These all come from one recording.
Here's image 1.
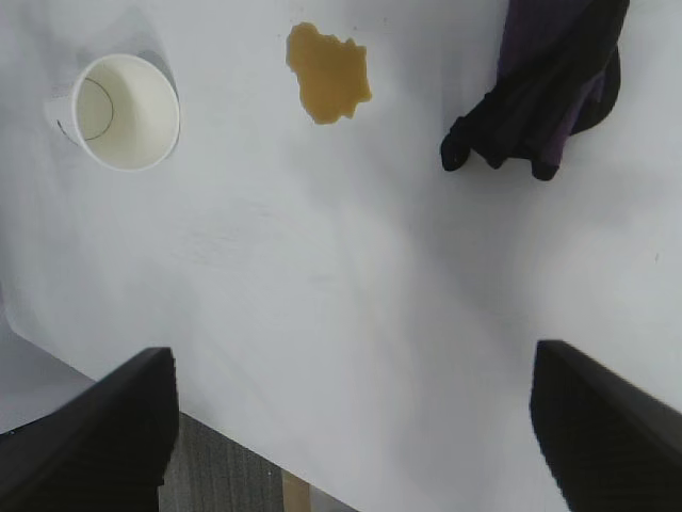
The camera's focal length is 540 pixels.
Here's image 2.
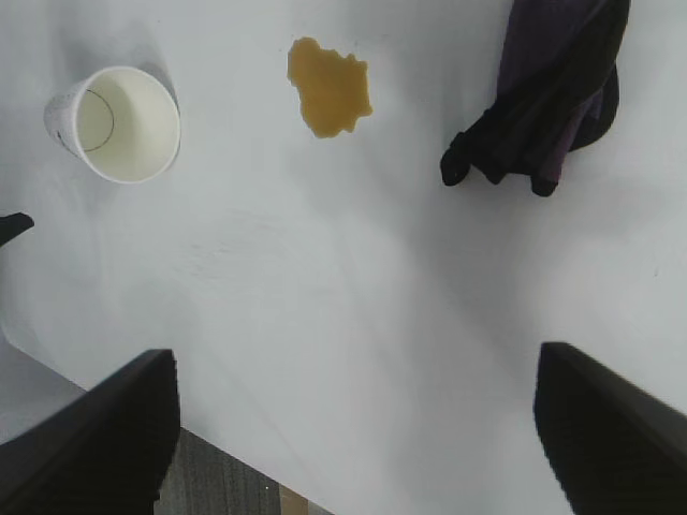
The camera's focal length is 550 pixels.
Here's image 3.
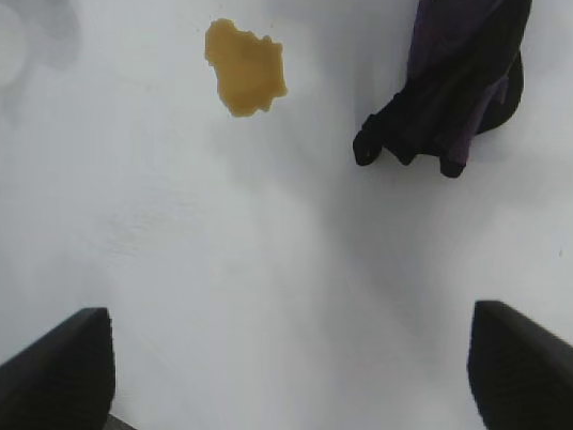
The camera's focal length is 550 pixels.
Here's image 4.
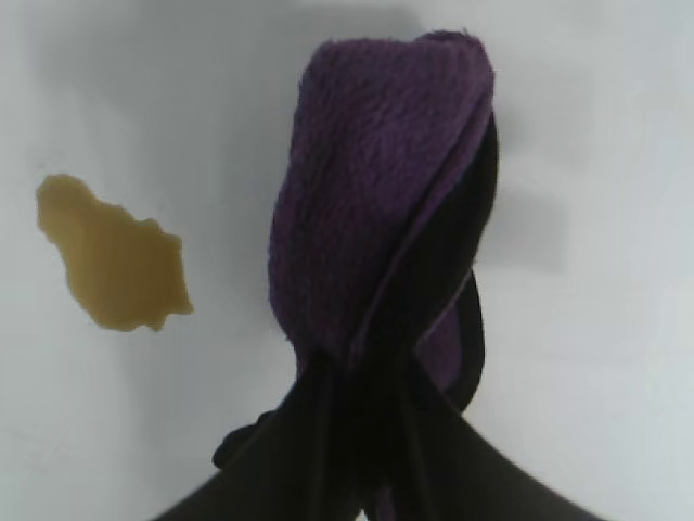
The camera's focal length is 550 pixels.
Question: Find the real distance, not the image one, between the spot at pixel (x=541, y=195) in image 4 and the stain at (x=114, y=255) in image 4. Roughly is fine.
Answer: 16 centimetres

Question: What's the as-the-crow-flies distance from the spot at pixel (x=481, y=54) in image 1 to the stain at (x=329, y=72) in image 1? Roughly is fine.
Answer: 10 centimetres

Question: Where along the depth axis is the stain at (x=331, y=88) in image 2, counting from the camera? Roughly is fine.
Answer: 35 centimetres

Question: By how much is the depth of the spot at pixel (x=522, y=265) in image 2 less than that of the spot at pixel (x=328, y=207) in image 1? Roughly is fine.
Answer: 7 centimetres

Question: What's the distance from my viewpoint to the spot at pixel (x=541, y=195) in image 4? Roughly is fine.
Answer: 17 centimetres

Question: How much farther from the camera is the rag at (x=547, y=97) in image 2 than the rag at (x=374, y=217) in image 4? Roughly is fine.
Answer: 12 centimetres

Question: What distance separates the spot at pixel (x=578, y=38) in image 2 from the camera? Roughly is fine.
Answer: 23 centimetres

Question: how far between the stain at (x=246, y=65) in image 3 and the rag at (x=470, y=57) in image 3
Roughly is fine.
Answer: 15 centimetres

